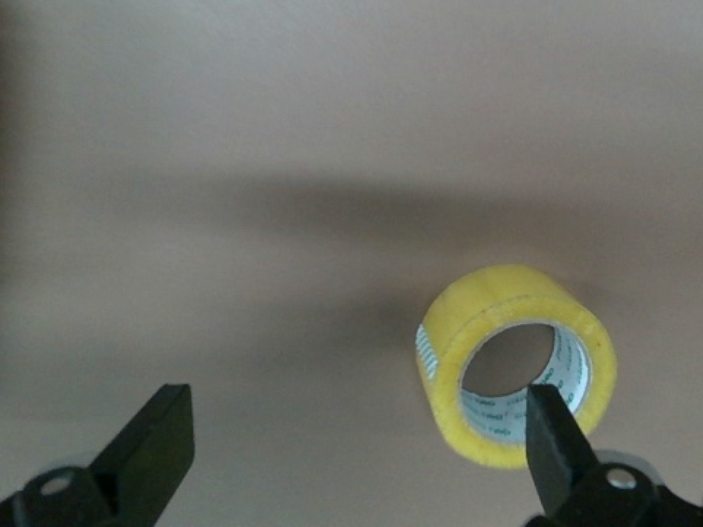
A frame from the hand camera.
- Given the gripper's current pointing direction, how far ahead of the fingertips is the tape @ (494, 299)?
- 5.8 in
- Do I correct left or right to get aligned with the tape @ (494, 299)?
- right
